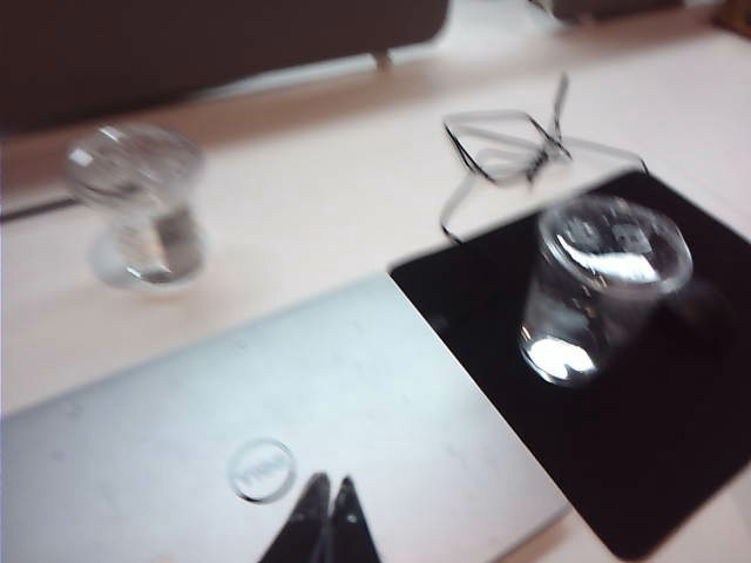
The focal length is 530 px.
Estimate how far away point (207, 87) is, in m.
0.64
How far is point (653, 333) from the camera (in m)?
0.46
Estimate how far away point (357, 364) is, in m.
0.40
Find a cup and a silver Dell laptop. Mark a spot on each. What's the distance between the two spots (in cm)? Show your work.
Cup: at (614, 257), depth ≈ 33.9 cm
Silver Dell laptop: at (176, 460), depth ≈ 33.9 cm
Gap across the image ≈ 30.6 cm
Depth gap = 33.9 - 33.9 = 0.0 cm
Distance = √(gap across the image² + depth gap²) = √(30.6² + 0.0²) = 30.6 cm
